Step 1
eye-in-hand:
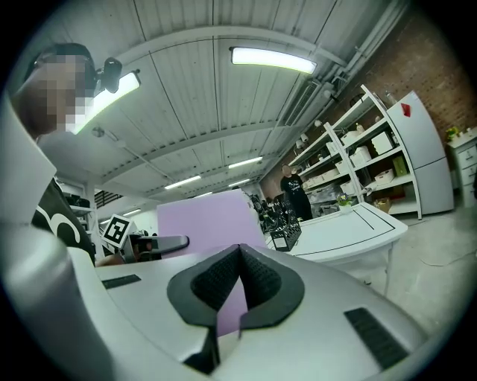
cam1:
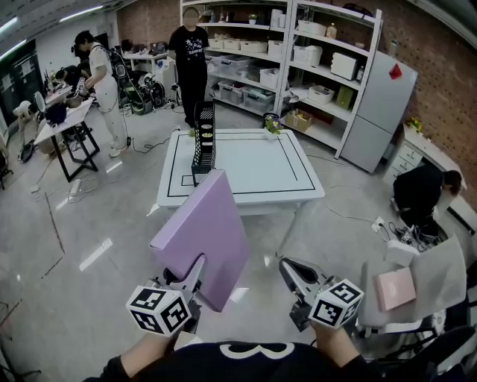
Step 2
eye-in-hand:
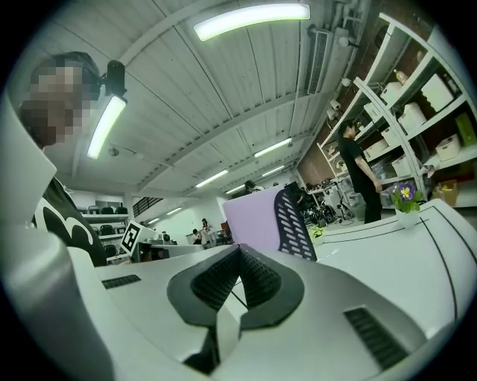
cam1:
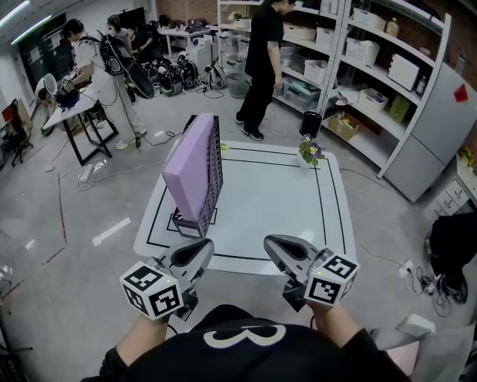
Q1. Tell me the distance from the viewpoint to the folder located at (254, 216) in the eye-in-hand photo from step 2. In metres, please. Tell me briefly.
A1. 0.36 m or so.

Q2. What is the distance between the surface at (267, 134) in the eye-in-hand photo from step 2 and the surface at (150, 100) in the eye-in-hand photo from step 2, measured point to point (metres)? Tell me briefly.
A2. About 3.08 m.

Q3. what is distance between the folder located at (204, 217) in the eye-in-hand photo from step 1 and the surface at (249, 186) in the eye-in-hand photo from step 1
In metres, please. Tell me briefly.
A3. About 6.26 m, straight-line.

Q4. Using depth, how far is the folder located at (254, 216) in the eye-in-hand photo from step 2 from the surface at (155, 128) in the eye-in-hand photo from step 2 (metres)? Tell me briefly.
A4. Straight line: 2.41 m.

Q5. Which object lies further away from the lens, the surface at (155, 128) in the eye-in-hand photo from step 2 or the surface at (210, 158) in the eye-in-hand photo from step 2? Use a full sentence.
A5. The surface at (210, 158) in the eye-in-hand photo from step 2 is deeper.

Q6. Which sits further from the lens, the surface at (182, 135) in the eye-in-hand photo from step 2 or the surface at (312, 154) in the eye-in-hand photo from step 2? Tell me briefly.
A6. The surface at (312, 154) in the eye-in-hand photo from step 2.

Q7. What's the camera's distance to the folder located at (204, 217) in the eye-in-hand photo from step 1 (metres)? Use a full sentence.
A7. The camera is 0.27 m from the folder located at (204, 217) in the eye-in-hand photo from step 1.

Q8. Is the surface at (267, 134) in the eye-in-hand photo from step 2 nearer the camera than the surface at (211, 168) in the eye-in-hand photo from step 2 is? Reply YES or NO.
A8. YES.

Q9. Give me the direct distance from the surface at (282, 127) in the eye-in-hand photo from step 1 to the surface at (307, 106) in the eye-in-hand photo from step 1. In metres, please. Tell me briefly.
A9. Best guess: 0.86 m.

